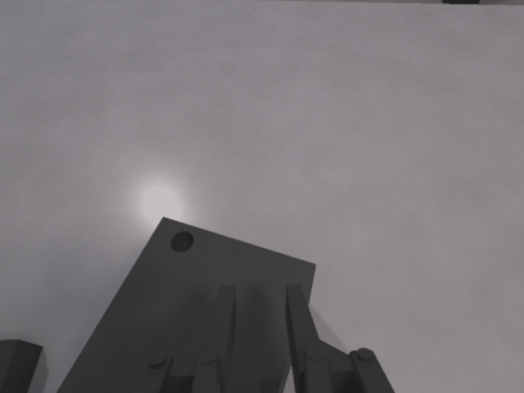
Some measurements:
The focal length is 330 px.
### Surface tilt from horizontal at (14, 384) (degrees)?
90

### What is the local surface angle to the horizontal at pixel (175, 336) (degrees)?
0

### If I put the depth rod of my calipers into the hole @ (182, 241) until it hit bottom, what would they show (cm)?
1.1

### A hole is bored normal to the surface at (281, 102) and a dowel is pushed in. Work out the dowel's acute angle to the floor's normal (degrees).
0

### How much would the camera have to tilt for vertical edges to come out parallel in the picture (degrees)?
56

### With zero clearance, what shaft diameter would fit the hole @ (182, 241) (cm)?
1.4

